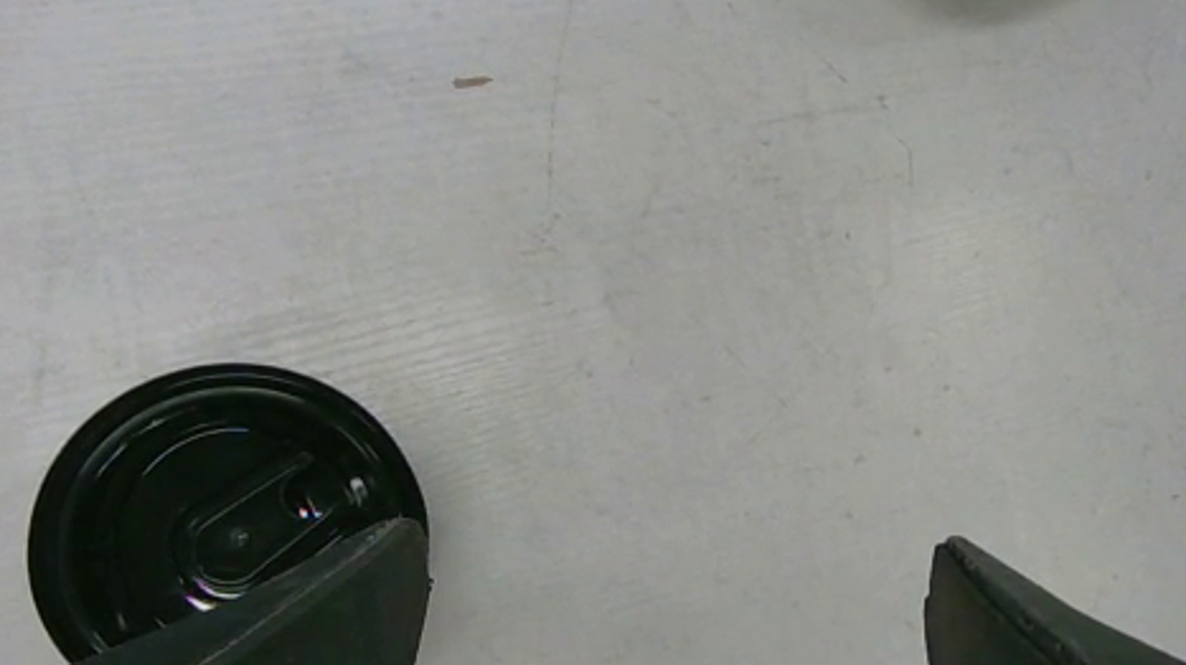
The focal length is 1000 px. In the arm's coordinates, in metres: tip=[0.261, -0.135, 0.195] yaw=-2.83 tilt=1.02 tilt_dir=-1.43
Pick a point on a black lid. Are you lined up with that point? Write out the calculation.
Black lid: at (229, 470)
Going straight down, the gripper lands at: (546, 550)
Offset right in the image: about -0.087 m
Offset up in the image: about 0.020 m
Image right, in the arm's axes = (cos(yaw), sin(yaw)) = (cos(-2.83), sin(-2.83)) = (-0.952, -0.307)
Image up, in the arm's axes = (-sin(yaw), cos(yaw)) = (0.307, -0.952)
Move = offset right * image right + offset up * image up = -0.087 * (-0.952, -0.307) + 0.020 * (0.307, -0.952) = (0.089, 0.008) m
Goal = tip + move = (0.261, -0.135) + (0.089, 0.008) = (0.350, -0.127) m
Length of the move = sqrt(0.089^2 + 0.008^2) = 0.089 m
Lined up (within 0.02 m)? 0.089 >= 0.02, so no
